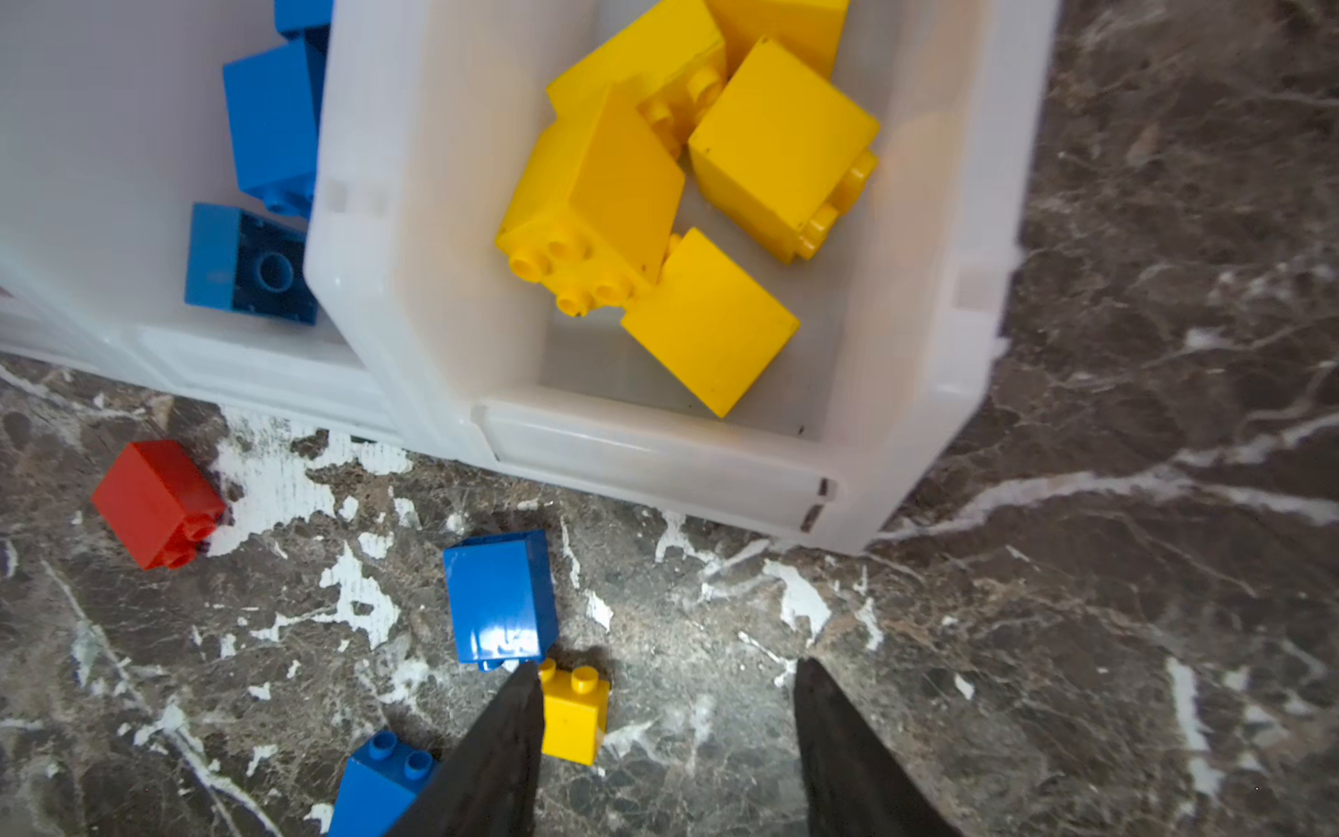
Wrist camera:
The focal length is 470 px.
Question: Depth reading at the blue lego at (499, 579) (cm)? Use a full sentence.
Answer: The blue lego at (499, 579) is at a depth of 16.0 cm.

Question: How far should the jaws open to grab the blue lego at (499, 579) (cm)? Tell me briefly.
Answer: The blue lego at (499, 579) is roughly 3.5 cm across.

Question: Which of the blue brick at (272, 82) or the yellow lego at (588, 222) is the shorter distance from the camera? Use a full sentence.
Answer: Looking at the blue brick at (272, 82) and the yellow lego at (588, 222), what sits nearer the lens is the yellow lego.

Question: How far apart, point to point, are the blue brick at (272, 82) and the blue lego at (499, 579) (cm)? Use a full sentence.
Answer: Going straight from the blue brick at (272, 82) to the blue lego at (499, 579) covers 16.6 cm.

